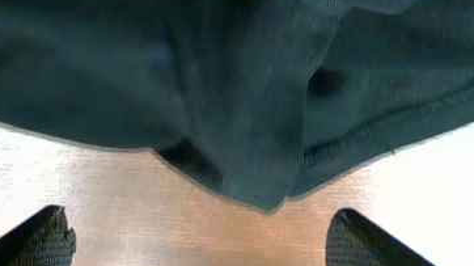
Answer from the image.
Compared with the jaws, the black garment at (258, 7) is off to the right.
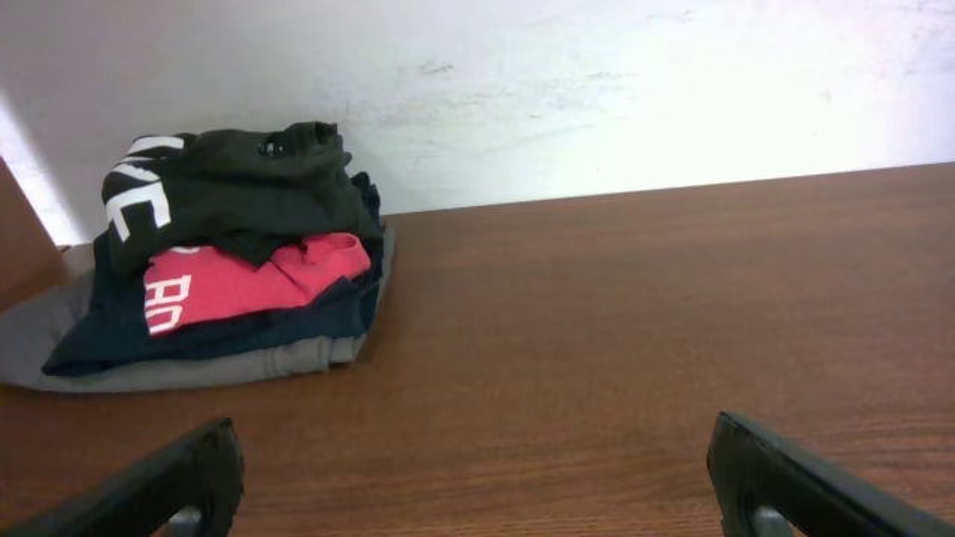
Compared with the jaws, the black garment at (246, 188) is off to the left.
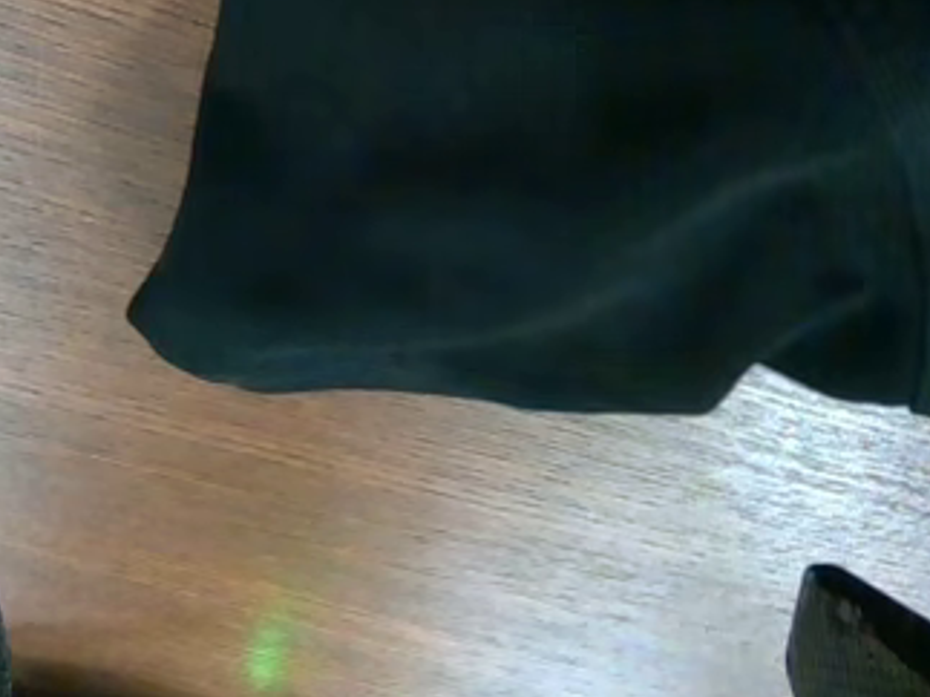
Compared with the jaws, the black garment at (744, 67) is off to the right.
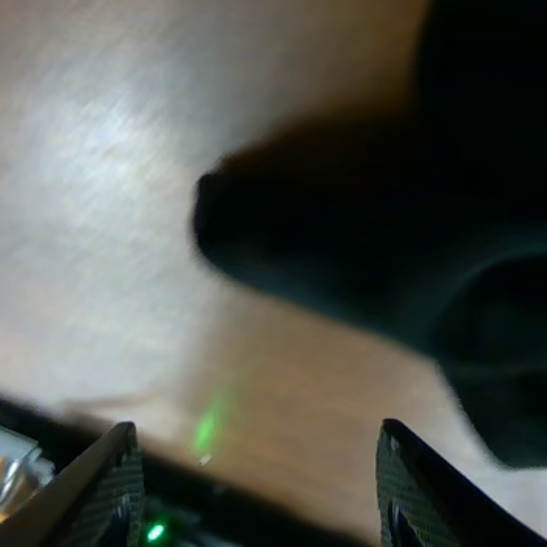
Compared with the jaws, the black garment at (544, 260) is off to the right.
